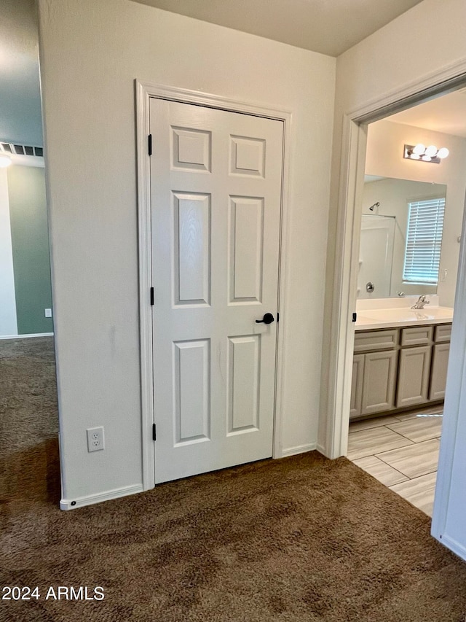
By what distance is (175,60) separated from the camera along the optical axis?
1.88 m

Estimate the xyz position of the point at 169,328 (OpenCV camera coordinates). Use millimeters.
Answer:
(-348, 96, 2051)

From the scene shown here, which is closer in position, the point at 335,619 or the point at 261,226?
the point at 335,619

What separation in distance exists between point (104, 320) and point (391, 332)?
214 cm

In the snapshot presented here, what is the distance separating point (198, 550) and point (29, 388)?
8.89 feet

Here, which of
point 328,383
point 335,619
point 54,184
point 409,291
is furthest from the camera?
point 409,291

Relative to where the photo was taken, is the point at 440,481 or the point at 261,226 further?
the point at 261,226

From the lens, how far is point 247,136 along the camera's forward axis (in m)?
2.10

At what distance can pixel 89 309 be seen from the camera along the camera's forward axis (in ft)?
6.12

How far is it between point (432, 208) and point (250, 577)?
350 cm

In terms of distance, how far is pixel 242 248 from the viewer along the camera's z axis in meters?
2.17

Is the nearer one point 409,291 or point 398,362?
point 398,362

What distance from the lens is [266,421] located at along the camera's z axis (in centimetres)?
241

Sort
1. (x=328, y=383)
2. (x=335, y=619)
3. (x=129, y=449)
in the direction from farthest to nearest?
(x=328, y=383)
(x=129, y=449)
(x=335, y=619)

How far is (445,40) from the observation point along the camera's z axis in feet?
5.41

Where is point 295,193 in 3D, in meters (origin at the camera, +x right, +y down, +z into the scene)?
(0.38, -0.71, 2.27)

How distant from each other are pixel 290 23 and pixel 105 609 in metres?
2.74

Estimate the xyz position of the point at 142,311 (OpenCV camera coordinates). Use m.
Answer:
(-0.47, 0.00, 1.96)

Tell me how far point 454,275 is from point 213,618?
3.70 meters

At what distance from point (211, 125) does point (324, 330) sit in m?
1.41

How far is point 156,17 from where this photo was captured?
71.4 inches

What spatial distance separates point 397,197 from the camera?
3447mm

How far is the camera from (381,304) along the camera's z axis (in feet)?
11.5
